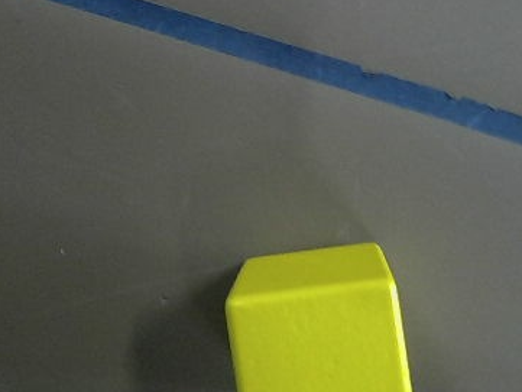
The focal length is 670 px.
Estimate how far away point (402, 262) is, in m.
0.240
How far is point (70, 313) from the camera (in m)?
0.246
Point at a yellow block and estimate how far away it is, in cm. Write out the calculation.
Pixel: (320, 362)
Endpoints: (234, 367), (404, 343)
Apparent span = √((404 − 234)² + (367 − 343)²) = 172 px
Real span ≈ 4.9 cm
Depth = focal length × real span / apparent span = 670 × 4.9 / 172 = 19.1 cm
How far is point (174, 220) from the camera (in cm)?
24.4
